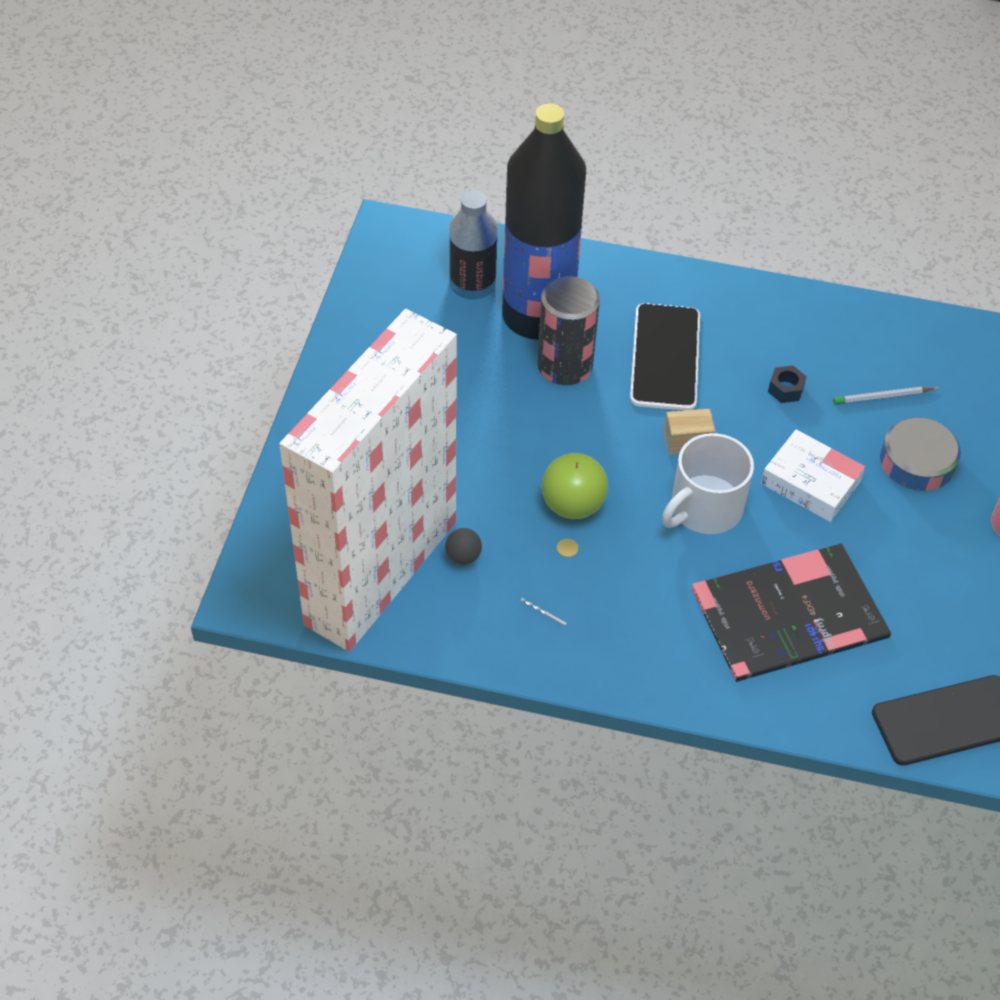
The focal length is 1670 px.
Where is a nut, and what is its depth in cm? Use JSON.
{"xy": [788, 377], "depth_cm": 196.4}
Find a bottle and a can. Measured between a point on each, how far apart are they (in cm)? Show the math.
Bottle: pixel (473, 248), depth ~ 196.9 cm
Can: pixel (568, 330), depth ~ 187.8 cm
Difference across the image ~ 15.1 cm
Depth difference = 196.9 - 187.8 = 9.1 cm
Straight-line distance = sqrt(difference across the image**2 + depth difference**2) = sqrt(15.1**2 + 9.1**2) = 17.6 cm
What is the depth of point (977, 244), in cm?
321.3
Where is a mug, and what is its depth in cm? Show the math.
Location: (711, 473)
Opposite edges: (698, 531), (724, 435)
Size in pixels = sqrt((724 - 698)**2 + (531 - 435)**2) = 99 px
True size ~ 11.0 cm
Distance from the camera = focal length * true size / size in pixels = 1670 * 11.0 / 99 = 185.6 cm
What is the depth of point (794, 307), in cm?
204.3
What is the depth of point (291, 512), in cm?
158.9
